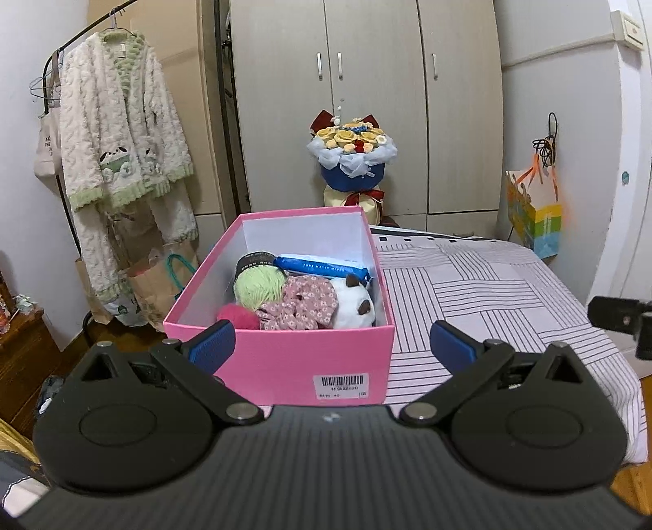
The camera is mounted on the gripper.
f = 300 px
[request] Need depth of pixel column 164, row 358 from the camera.
[reply] approximately 7.8 cm
[request] Which is nearer in depth, pixel column 146, row 264 or pixel column 524, row 147?
[reply] pixel column 524, row 147
[request] From where this photo was taken, how far away is pixel column 434, row 400?
[reply] approximately 6.3 cm
[request] Let me know the depth of pixel column 115, row 391.
[reply] approximately 5.6 cm
[request] What's the camera depth reading for pixel column 452, row 291?
[reply] approximately 44.7 cm
[request] Checking: how far is pixel column 357, row 29 from my camera right now?
[reply] approximately 88.9 cm
